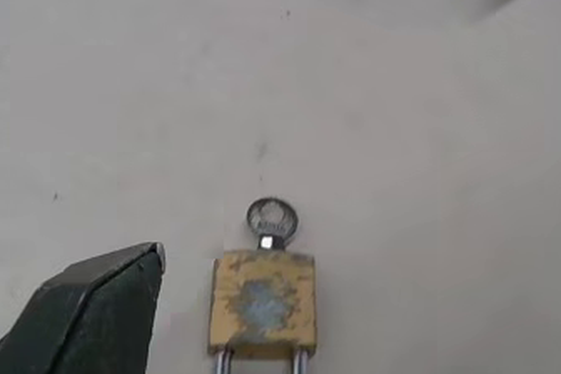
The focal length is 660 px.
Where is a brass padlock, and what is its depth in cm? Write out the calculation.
Pixel: (266, 283)
Opposite edges: (211, 316), (314, 316)
Size in the image = 314 − 211 = 103 px
Actual size ≈ 2.2 cm
Distance = focal length × actual size ÷ size in the image = 660 × 2.2 ÷ 103 = 14.1 cm
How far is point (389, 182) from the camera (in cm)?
17.5
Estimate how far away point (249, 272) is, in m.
0.15
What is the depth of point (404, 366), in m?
0.15
